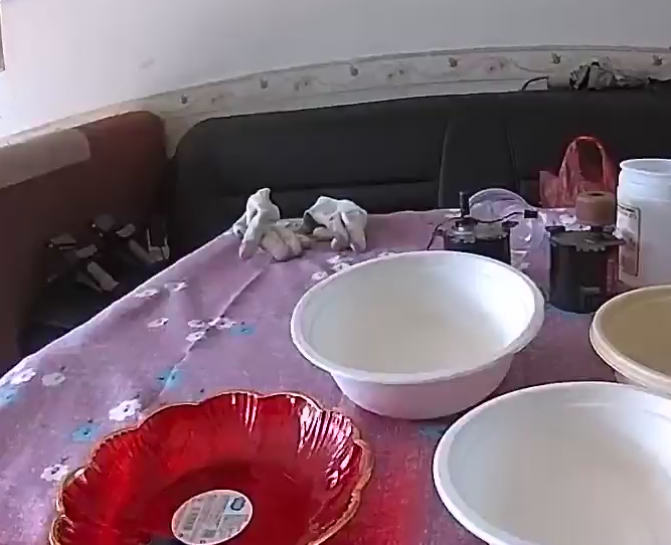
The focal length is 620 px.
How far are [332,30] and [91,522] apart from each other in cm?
176.2

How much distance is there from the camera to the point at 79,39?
2.055m

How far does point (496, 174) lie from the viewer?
1.512 metres

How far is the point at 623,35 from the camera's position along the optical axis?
1.561 m

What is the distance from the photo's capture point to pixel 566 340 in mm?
418

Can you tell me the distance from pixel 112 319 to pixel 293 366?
0.777 ft

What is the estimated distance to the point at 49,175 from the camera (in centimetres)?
150.3

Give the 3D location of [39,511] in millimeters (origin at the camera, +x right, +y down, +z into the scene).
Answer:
(-179, 129, 313)

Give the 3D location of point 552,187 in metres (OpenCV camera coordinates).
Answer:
(0.449, -0.187, 1.238)

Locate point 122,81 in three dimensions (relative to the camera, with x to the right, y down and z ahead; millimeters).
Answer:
(-781, -692, 2062)

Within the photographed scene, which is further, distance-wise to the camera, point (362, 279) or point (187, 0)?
point (187, 0)

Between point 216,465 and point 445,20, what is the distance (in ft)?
5.435

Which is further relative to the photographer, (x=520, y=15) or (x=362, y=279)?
(x=520, y=15)

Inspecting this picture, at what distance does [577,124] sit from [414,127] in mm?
424

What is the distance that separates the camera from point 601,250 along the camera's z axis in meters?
0.443

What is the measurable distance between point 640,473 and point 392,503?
0.396 ft

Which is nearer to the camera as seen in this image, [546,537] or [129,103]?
[546,537]

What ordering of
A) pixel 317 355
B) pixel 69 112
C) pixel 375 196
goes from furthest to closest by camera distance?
pixel 69 112 > pixel 375 196 > pixel 317 355

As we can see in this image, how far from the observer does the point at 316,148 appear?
168.5 centimetres

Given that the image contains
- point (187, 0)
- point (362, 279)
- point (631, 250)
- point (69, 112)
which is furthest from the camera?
point (69, 112)

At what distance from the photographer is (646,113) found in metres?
1.389

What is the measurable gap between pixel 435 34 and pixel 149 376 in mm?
1551

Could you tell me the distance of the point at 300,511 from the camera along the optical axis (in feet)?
0.948
